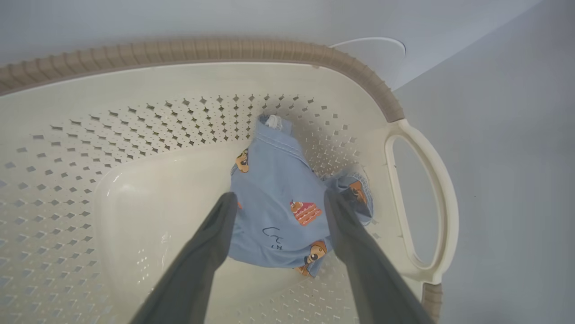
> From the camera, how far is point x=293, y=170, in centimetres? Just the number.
17.1
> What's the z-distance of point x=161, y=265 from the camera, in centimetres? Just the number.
26.2
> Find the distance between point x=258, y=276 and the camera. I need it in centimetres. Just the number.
27.5
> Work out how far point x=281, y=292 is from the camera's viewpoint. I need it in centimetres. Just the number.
26.9
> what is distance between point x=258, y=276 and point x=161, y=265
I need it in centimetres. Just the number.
11.6
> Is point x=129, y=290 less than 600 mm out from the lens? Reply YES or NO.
YES
